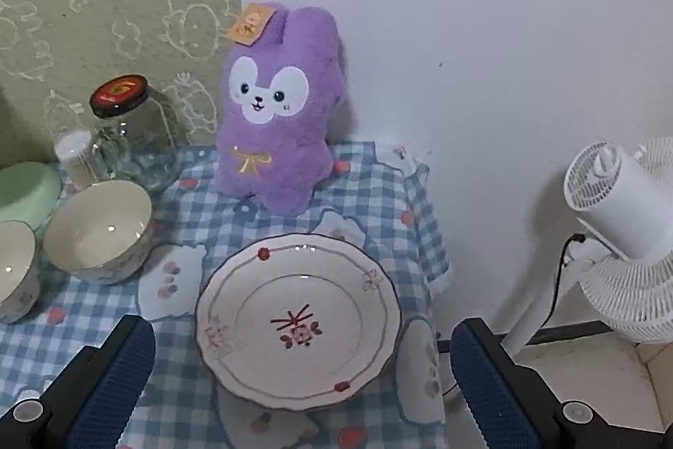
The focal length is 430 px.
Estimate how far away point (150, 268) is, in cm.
45.6
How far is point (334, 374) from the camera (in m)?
0.347
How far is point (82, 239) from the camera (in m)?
0.442
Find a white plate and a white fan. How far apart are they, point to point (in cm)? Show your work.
White plate: pixel (298, 315), depth: about 39.6 cm
White fan: pixel (657, 265), depth: about 40.5 cm
Difference across the image: about 45.1 cm
Depth difference = 40.5 - 39.6 = 0.9 cm
Total distance = sqrt(difference across the image^2 + depth difference^2) = sqrt(45.1^2 + 0.9^2) = 45.1 cm
